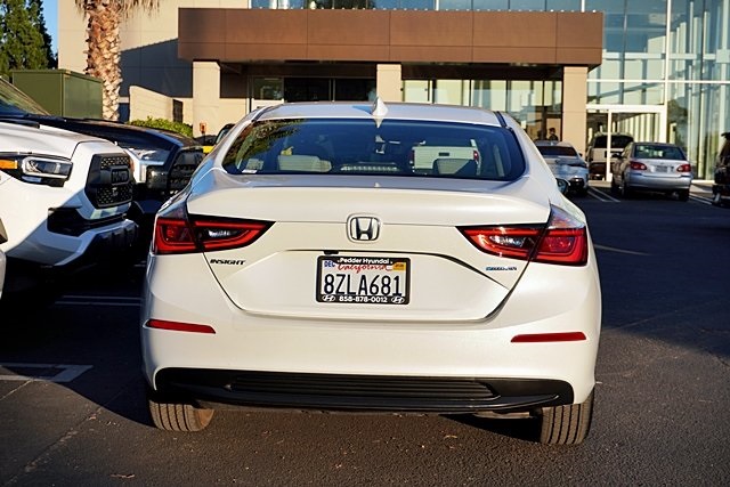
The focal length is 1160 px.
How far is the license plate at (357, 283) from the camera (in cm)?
382.3
